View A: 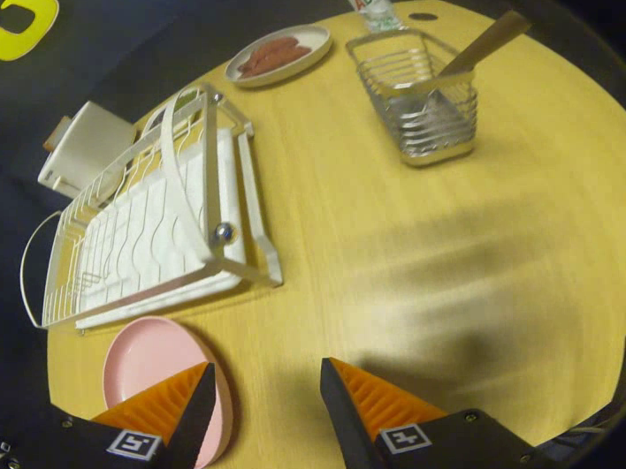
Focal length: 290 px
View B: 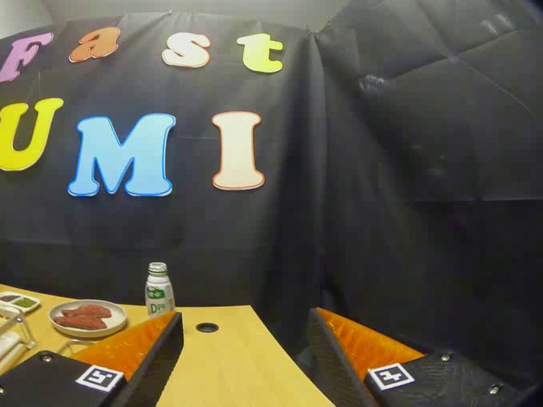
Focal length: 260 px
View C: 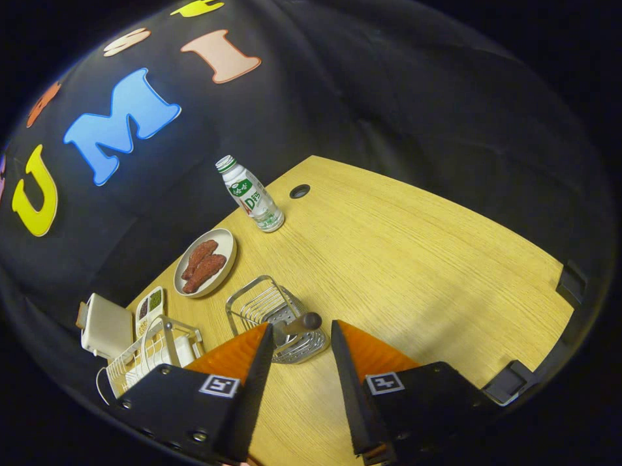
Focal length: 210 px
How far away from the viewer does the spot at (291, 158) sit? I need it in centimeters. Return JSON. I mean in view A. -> {"value_cm": 29.6}
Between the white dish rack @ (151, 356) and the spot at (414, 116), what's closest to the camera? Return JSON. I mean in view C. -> {"value": "white dish rack @ (151, 356)"}
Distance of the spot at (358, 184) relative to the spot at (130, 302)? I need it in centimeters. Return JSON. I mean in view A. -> {"value_cm": 23.2}
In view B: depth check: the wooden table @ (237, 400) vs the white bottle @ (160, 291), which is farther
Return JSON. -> {"value": "white bottle"}
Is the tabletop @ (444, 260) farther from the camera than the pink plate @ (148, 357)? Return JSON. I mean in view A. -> {"value": false}
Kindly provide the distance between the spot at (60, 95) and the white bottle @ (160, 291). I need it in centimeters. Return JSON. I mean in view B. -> {"value_cm": 84.6}
